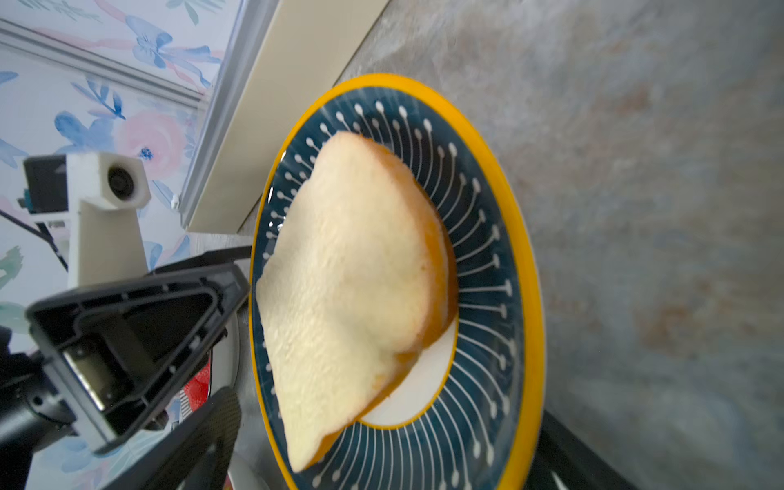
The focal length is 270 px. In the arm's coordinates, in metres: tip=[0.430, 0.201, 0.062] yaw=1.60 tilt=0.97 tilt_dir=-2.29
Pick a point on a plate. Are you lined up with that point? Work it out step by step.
Plate: at (450, 433)
Spot straight below the gripper: (436, 378)
Error right in the image ≈ 0.013 m
Error up in the image ≈ -0.013 m
Image right, in the arm's axes = (cos(yaw), sin(yaw)) = (cos(1.60), sin(1.60)) = (-0.029, 1.000)
Image up, in the arm's axes = (-sin(yaw), cos(yaw)) = (-1.000, -0.029)
Move = error right × image right + error up × image up = 0.013 × (-0.029, 1.000) + (-0.013) × (-1.000, -0.029) = (0.013, 0.013) m
Goal = tip + move = (0.430, 0.201) + (0.013, 0.013) = (0.443, 0.214) m
Length of the move = √(0.013² + 0.013²) = 0.018 m
Lined up (within 0.02 m)? 0.018 < 0.02, so yes
